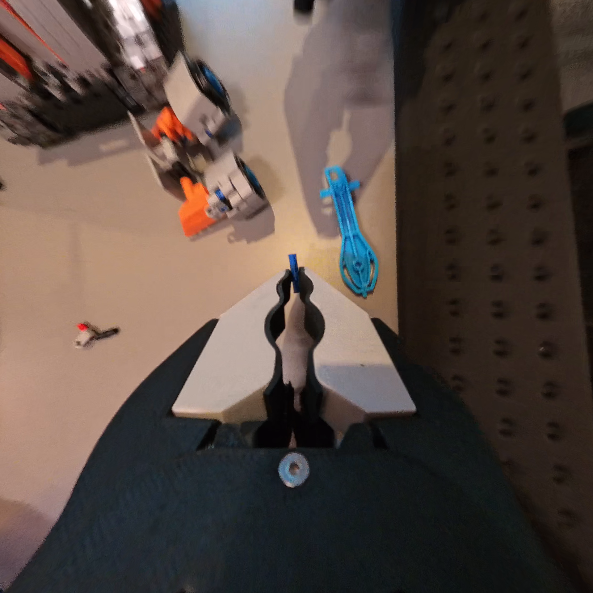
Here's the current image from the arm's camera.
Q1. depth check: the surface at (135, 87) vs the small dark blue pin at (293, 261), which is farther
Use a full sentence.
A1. In terms of distance to the camera, between the surface at (135, 87) and the small dark blue pin at (293, 261) the larger belongs to the surface at (135, 87).

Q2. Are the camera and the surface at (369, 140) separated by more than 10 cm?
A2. yes

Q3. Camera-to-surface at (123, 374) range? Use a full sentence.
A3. The surface at (123, 374) is at a depth of 19.4 cm.

